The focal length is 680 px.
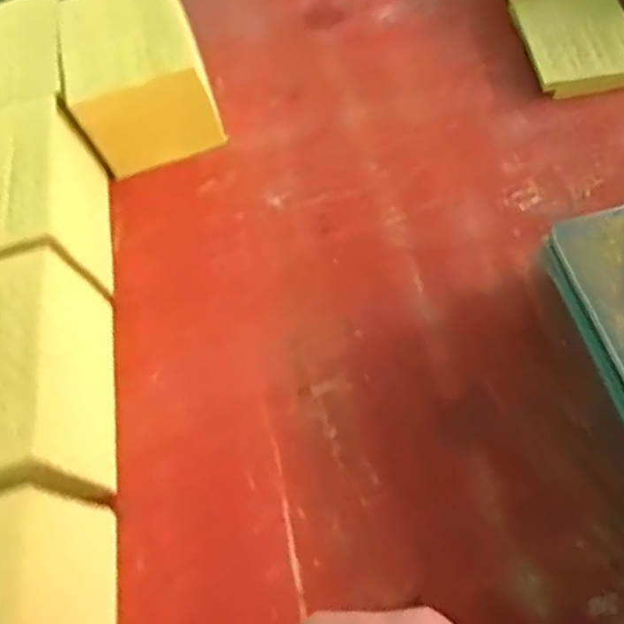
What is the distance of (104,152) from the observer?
0.667 metres

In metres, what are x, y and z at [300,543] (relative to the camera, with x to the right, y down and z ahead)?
(-0.005, 0.156, 0.516)

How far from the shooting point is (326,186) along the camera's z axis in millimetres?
663

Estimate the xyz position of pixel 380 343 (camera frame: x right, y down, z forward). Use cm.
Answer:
(5.8, 2.3, 57.6)

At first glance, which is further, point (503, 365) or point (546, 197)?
point (546, 197)

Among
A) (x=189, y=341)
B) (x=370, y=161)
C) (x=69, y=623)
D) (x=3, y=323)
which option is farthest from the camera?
(x=370, y=161)

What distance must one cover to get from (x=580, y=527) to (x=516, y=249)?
230 mm

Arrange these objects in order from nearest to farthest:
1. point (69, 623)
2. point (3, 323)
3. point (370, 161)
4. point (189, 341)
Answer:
1. point (69, 623)
2. point (3, 323)
3. point (189, 341)
4. point (370, 161)

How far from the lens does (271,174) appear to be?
2.229 ft

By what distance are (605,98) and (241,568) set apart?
542mm

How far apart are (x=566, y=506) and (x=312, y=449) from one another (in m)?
0.186

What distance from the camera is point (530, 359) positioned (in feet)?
1.742

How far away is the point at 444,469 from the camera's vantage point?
0.522 metres

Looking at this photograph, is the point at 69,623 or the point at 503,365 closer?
the point at 69,623

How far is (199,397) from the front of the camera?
57.8 cm

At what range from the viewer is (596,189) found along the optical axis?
60.8cm

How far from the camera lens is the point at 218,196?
674 mm

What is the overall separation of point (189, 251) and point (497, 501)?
1.113ft

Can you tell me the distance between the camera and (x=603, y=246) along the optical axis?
465 millimetres

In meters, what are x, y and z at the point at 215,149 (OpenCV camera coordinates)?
(-0.098, -0.169, 0.700)

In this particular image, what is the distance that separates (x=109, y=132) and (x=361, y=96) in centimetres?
25.7

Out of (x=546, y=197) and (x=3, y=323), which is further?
(x=546, y=197)

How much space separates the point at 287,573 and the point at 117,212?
368 mm
